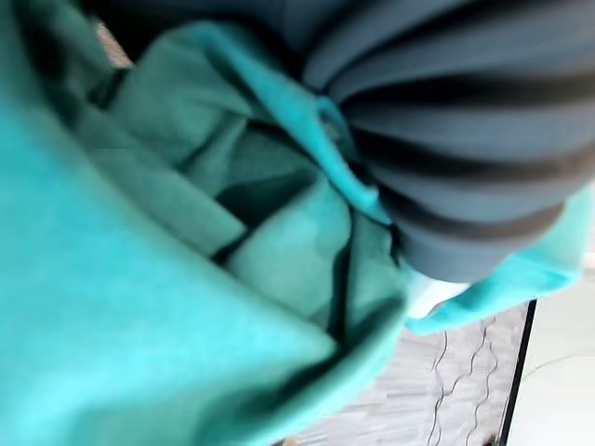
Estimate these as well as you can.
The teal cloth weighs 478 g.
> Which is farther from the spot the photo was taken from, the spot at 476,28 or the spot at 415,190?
the spot at 415,190
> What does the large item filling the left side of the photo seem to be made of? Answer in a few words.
Soft fabric
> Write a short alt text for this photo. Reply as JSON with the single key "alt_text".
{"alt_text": "Blurry close-up of crumpled teal cloth beside a dark grey ribbed object, above a pale grey surface"}
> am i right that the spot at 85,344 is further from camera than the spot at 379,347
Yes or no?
no
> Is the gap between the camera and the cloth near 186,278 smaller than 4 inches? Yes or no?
yes
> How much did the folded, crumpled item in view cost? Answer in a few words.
Can't tell from the photo
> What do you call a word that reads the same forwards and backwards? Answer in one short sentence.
A word that reads the same both ways is called a palindrome.
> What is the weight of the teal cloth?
The teal cloth weighs 478 g.
